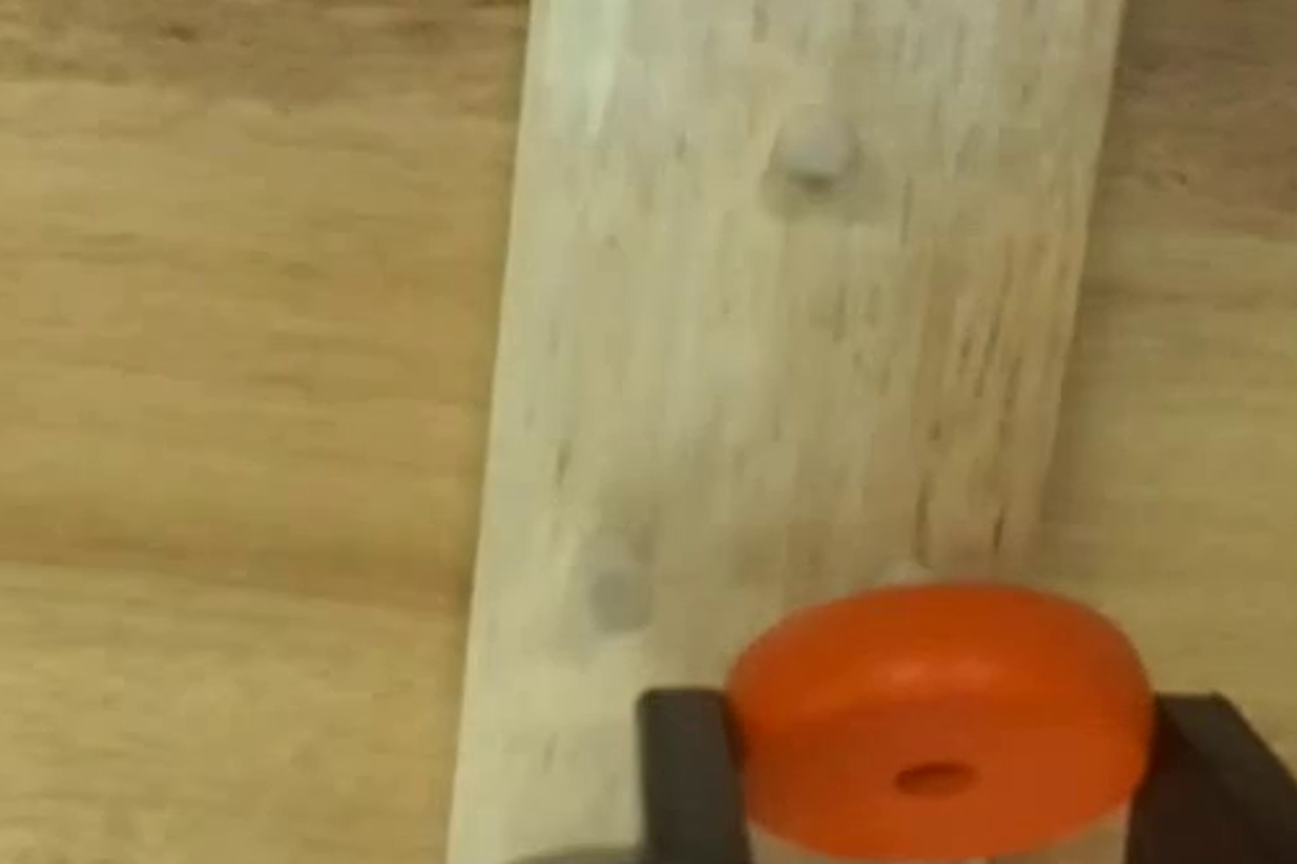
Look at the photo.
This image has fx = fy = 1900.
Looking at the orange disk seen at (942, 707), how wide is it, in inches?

The width across the orange disk seen at (942, 707) works out to 1.3 in.

